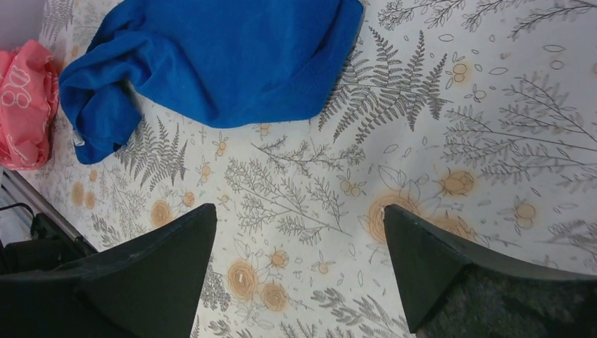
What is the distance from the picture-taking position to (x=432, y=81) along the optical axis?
23.2 centimetres

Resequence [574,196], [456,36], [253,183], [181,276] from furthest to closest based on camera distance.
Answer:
[253,183], [456,36], [574,196], [181,276]

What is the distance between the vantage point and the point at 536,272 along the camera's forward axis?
0.068 meters

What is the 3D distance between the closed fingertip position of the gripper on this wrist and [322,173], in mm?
130

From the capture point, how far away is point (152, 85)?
0.375m

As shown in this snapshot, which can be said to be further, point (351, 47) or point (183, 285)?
point (351, 47)

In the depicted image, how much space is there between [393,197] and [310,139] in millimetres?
92

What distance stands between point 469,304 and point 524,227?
168 millimetres

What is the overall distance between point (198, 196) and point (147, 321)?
0.282 meters

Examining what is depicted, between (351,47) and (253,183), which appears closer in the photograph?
(351,47)

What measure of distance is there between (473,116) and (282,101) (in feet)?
0.508

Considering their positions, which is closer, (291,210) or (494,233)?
(494,233)

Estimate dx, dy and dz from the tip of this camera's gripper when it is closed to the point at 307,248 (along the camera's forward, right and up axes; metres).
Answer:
(0.133, 0.006, -0.052)

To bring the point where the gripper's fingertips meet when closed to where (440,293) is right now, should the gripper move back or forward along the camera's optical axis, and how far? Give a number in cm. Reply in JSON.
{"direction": "back", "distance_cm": 6.0}

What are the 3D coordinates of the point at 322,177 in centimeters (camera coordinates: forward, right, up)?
(27.7, 1.9, -0.4)

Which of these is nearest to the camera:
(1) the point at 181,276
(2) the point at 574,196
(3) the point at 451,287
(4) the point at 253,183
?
(3) the point at 451,287

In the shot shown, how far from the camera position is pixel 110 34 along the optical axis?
1.358ft

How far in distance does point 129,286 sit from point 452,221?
8.41 inches

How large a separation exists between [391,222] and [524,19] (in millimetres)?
180

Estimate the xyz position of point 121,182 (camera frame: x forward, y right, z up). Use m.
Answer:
(0.433, -0.257, -0.013)

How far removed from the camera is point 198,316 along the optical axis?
0.351 metres

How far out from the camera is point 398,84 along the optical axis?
24.5 centimetres

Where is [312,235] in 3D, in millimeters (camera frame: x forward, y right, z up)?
(280, 10, -57)

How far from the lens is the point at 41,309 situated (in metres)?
0.052

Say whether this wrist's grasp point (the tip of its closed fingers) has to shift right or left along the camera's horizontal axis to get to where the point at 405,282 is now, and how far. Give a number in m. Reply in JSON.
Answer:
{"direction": "right", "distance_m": 0.042}

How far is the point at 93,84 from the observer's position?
0.412m

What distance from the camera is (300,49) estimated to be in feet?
0.876
